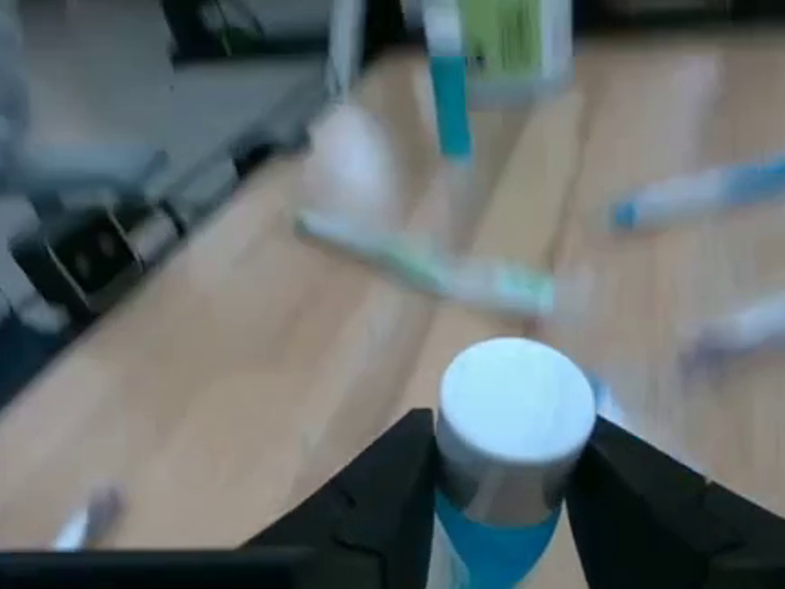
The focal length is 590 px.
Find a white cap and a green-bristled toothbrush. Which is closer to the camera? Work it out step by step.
White cap: pixel (515, 423), depth ≈ 8.5 cm
Green-bristled toothbrush: pixel (499, 287), depth ≈ 26.7 cm
Depths: 8.5 < 26.7
Answer: white cap
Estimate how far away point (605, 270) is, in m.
0.284
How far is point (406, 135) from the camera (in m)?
0.450
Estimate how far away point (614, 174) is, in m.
0.355
